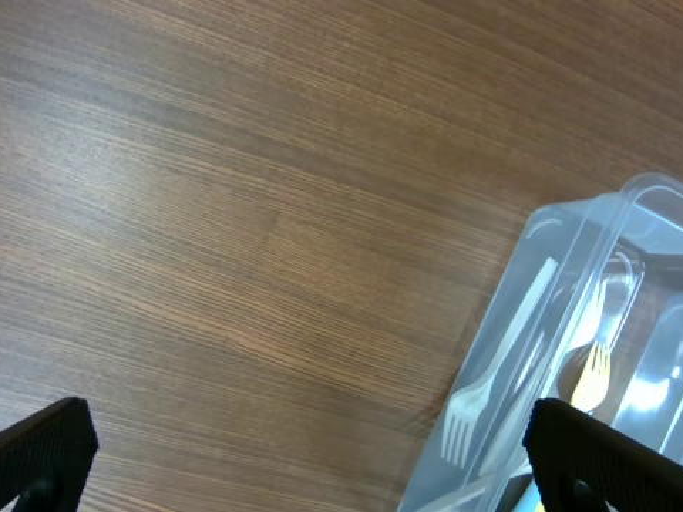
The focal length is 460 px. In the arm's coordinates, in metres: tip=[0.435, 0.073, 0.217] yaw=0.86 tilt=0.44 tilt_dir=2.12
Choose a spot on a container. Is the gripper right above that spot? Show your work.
Container: pixel (638, 270)
Where the gripper would land: (267, 292)
Error right in the image ≈ 0.288 m
Error up in the image ≈ 0.015 m
Image right, in the arm's axes = (cos(yaw), sin(yaw)) = (cos(0.86), sin(0.86)) = (0.652, 0.758)
Image up, in the arm's axes = (-sin(yaw), cos(yaw)) = (-0.758, 0.652)
Move = error right × image right + error up × image up = 0.288 × (0.652, 0.758) + 0.015 × (-0.758, 0.652) = (0.176, 0.228) m
New position = tip + move = (0.435, 0.073) + (0.176, 0.228) = (0.611, 0.301) m
Length of the move = √(0.176² + 0.228²) = 0.288 m
Lined up (within 0.02 m)? 0.288 ≥ 0.02, so no
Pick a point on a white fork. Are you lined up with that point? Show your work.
White fork: pixel (467, 403)
Where the gripper would land: (267, 292)
Error right in the image ≈ 0.151 m
Error up in the image ≈ -0.085 m
Image right, in the arm's axes = (cos(yaw), sin(yaw)) = (cos(0.86), sin(0.86)) = (0.652, 0.758)
Image up, in the arm's axes = (-sin(yaw), cos(yaw)) = (-0.758, 0.652)
Move = error right × image right + error up × image up = 0.151 × (0.652, 0.758) + (-0.085) × (-0.758, 0.652) = (0.163, 0.059) m
New position = tip + move = (0.435, 0.073) + (0.163, 0.059) = (0.598, 0.132) m
Length of the move = √(0.163² + 0.059²) = 0.173 m
Lined up (within 0.02 m)? 0.173 ≥ 0.02, so no
